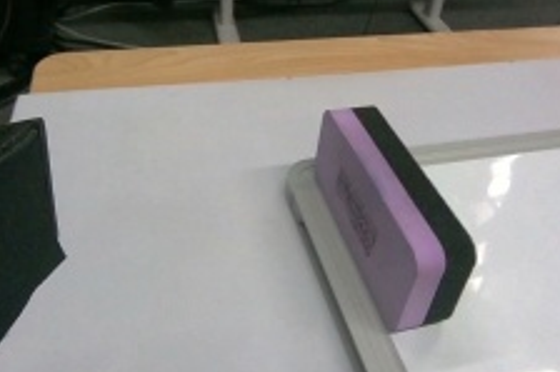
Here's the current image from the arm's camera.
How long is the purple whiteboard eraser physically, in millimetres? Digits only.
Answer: 108
